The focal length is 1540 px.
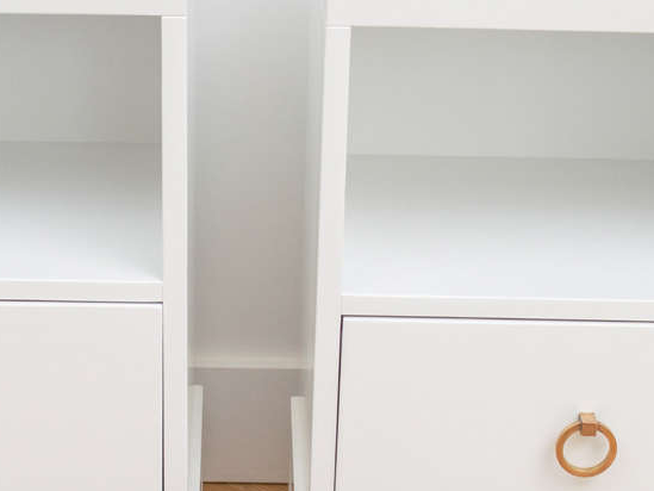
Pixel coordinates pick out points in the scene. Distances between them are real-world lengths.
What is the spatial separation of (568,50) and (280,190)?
0.95ft

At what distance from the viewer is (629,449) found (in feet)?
3.63

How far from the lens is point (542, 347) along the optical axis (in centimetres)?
108

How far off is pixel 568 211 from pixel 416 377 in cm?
24

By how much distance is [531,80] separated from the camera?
1.39m

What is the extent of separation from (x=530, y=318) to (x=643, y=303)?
0.08 m

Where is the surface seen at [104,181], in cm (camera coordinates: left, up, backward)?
(19, 5, -127)

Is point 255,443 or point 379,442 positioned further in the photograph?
point 255,443

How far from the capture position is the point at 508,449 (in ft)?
3.63

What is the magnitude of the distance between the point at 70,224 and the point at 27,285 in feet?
0.39

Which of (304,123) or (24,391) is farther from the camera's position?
(304,123)

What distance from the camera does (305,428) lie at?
51.3 inches

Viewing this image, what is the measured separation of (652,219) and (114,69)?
1.59ft

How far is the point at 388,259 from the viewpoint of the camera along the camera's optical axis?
3.72 ft

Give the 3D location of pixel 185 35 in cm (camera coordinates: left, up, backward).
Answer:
(9, 14, -101)

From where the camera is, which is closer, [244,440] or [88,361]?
[88,361]

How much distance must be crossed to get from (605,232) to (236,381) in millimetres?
434

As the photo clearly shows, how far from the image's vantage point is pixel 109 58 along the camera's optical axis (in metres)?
1.37

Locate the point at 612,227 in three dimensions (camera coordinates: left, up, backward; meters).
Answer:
(-0.22, 0.01, -1.21)

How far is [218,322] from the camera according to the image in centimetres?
147

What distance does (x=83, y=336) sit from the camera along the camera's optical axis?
1.08m
